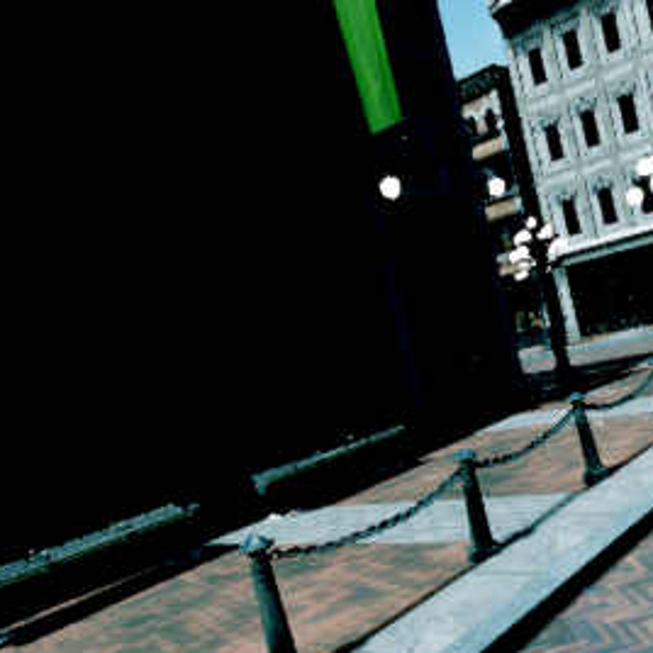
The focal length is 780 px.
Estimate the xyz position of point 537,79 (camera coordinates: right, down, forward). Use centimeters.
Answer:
(848, -969, 3028)

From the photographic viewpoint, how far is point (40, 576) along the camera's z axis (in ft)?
24.9

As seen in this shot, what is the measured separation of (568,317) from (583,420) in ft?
80.1

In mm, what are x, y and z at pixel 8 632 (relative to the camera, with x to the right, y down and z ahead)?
(-2863, 2864, 7678)

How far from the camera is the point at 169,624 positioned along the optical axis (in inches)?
254

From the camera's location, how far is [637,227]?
1092 inches

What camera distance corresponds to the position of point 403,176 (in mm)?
13528

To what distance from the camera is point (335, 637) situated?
16.7 ft

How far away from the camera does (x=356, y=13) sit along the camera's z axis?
40.2 feet

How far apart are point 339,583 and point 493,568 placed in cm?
138

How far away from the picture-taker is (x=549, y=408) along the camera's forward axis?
13139 millimetres

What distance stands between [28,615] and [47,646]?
1.49 meters

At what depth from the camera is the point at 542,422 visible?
457 inches

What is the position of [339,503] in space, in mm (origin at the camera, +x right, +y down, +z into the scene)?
(233, 2193, 9597)

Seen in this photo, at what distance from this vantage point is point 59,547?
8.06m
